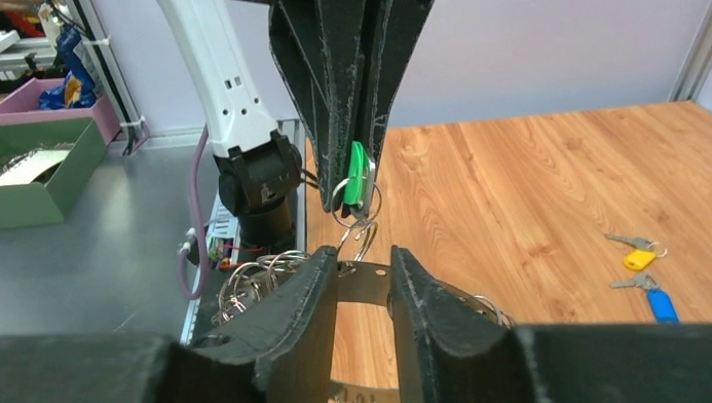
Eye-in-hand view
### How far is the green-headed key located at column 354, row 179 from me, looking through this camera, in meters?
0.151

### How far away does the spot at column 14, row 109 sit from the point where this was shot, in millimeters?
771

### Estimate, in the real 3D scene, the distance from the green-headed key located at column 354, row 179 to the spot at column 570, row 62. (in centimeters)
77.0

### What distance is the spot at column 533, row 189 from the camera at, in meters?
0.617

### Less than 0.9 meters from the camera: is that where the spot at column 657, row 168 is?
yes

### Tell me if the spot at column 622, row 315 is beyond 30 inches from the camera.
no

